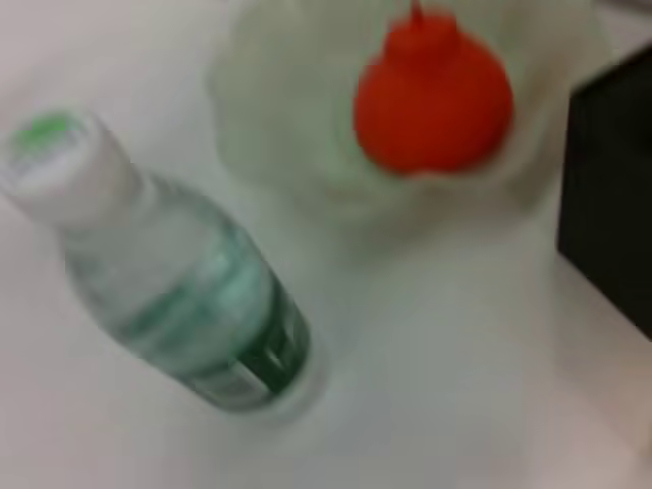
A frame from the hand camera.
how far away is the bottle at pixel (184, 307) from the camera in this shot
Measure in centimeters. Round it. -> 20cm
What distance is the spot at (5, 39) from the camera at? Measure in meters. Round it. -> 0.56m
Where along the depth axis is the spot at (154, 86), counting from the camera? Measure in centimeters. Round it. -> 47cm
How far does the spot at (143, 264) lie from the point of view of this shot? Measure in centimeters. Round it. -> 19cm
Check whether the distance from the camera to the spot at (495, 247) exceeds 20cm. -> yes
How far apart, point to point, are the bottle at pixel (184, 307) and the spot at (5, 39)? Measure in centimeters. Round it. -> 49cm
